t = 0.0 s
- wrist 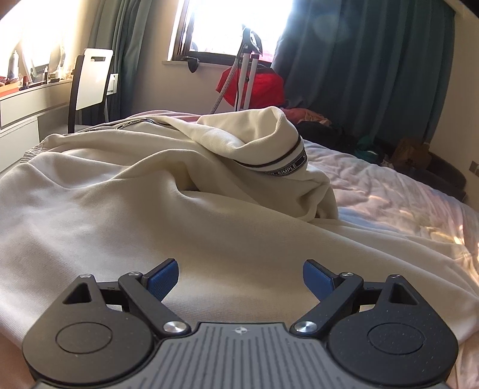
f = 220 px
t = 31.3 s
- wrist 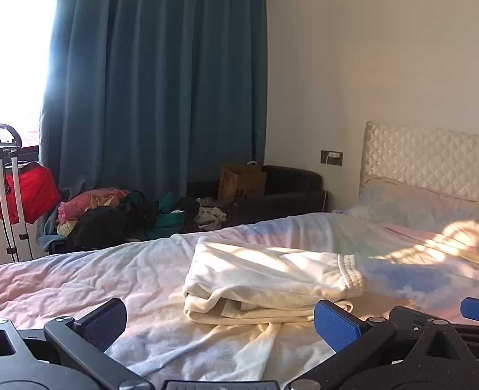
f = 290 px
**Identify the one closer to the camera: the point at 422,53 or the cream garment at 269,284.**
cream garment at 269,284

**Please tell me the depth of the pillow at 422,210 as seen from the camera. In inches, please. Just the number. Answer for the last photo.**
44.4

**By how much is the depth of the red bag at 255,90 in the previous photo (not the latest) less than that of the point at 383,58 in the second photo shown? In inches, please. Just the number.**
7.2

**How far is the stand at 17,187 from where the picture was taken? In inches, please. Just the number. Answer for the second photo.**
44.4

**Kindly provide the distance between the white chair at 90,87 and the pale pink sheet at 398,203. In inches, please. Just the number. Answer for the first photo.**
59.4

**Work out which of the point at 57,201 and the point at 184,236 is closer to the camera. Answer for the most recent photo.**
point at 184,236

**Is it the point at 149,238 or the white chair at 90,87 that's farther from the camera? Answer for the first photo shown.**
white chair at 90,87

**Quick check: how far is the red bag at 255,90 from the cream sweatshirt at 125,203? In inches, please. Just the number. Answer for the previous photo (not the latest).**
48.6

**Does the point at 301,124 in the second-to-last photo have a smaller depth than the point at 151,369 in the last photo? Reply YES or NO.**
NO

